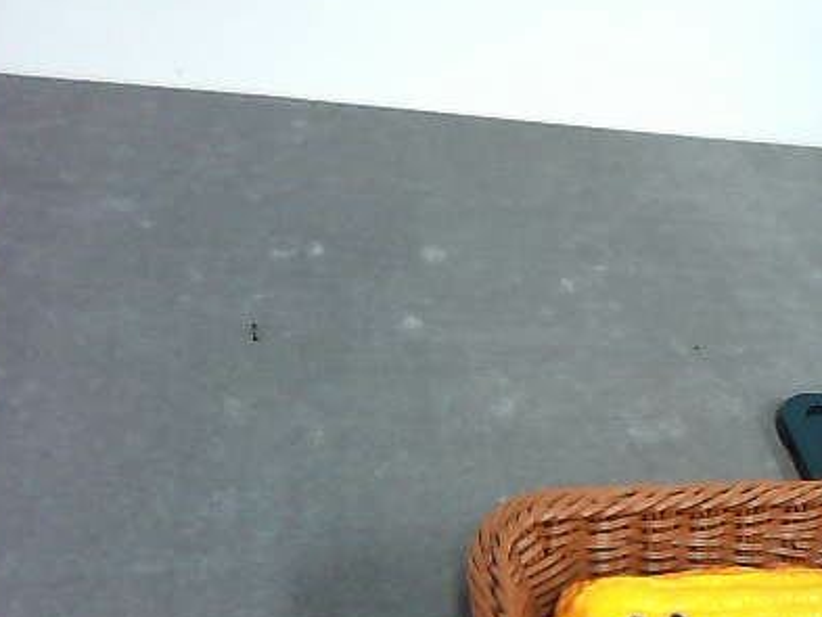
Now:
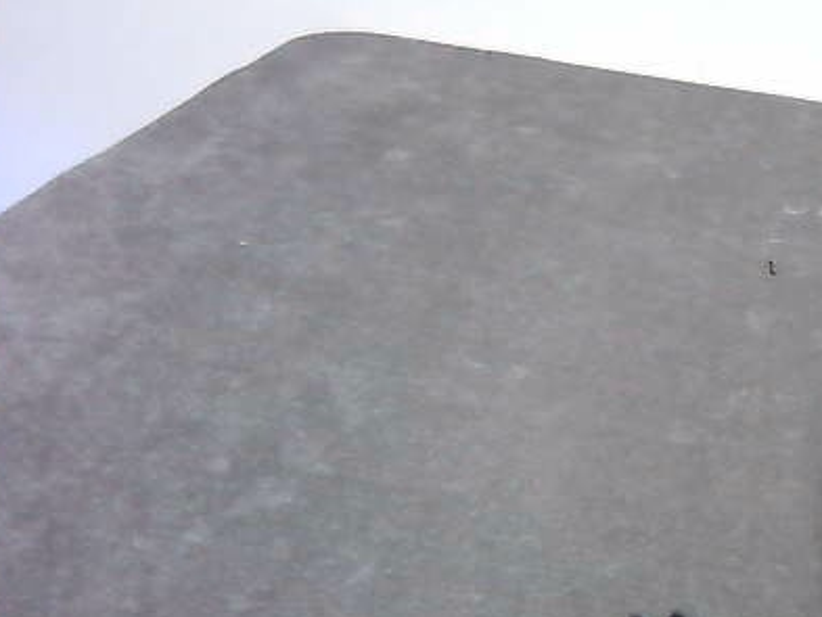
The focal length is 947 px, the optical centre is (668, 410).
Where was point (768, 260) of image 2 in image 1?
[251, 323]
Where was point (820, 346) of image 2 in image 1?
[302, 422]
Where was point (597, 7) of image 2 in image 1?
[39, 15]
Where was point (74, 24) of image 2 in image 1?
out of view
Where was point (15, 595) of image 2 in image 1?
out of view
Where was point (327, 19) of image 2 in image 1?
out of view
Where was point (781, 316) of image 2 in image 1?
[261, 394]
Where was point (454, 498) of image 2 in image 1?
out of view
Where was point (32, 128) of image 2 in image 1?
out of view
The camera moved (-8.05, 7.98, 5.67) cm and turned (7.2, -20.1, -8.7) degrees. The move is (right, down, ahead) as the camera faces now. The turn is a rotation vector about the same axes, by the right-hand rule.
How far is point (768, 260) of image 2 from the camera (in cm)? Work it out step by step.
In image 1: (251, 323)
Lens distortion: small
Without the rotation = (251, 323) rotated by (-7.2, 20.1, 8.7) degrees = (615, 413)
Shift in x = 615 − 768 = -153 px
Pixels from centre = 615 − 668 = -53 px
Depth = (focal length × move right − pixels from centre × move ahead) / shift = (947 × (-8.05) − (-53) × 5.67) / (-153) = (-7623.35 − (-300.51)) / (-153) = -7322.84 / (-153) = 47.9 cm
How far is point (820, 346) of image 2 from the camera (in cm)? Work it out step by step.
In image 1: (302, 422)
Lens distortion: small
Without the rotation = (302, 422) rotated by (-7.2, 20.1, 8.7) degrees = (642, 510)
Shift in x = 642 − 820 = -178 px
Pixels from centre = 642 − 668 = -26 px
Depth = (focal length × move right − pixels from centre × move ahead) / shift = (947 × (-8.05) − (-26) × 5.67) / (-178) = (-7623.35 − (-147.42)) / (-178) = -7475.93 / (-178) = 42.0 cm
